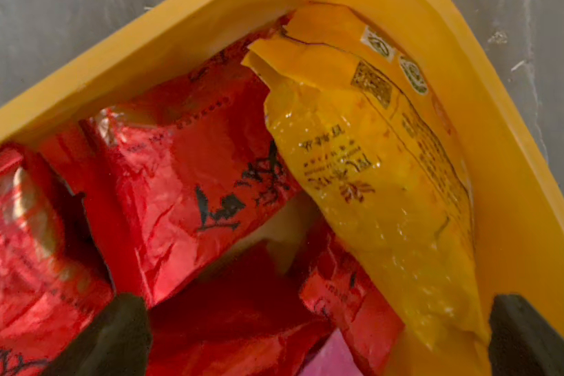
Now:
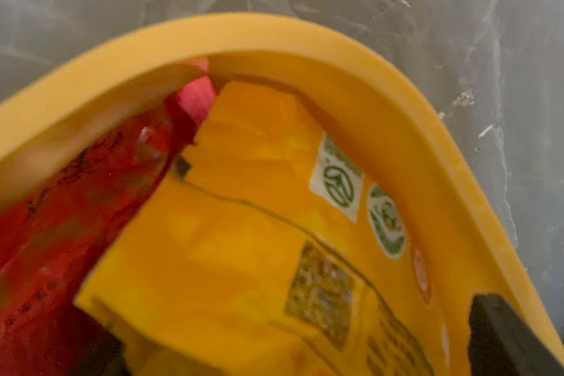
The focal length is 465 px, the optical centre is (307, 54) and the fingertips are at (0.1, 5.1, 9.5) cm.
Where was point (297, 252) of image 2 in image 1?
[355, 63]
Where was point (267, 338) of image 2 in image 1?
[342, 89]
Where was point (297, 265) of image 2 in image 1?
[356, 68]
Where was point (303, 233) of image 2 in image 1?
[358, 57]
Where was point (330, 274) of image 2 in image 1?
[376, 78]
